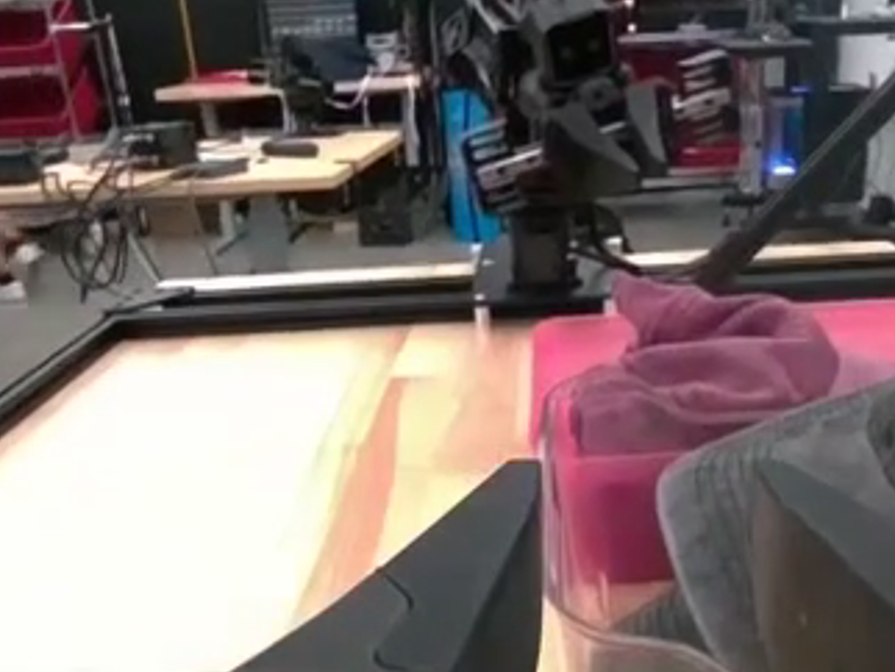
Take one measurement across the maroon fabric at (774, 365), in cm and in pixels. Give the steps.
Real size ≈ 13.9 cm
Endpoints: (607, 365), (893, 365)
Size in pixels = 893 − 607 = 286 px
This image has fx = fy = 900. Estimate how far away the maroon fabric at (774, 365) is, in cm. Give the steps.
Depth = focal length × real size ÷ size in pixels = 900 × 13.9 ÷ 286 = 43.7 cm
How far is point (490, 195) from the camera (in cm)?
57.2
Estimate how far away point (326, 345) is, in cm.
73.4
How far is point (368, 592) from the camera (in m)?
0.07
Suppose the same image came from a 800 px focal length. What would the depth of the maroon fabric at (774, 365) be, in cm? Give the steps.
Depth = focal length × real size ÷ size in pixels = 800 × 13.9 ÷ 286 = 38.9 cm
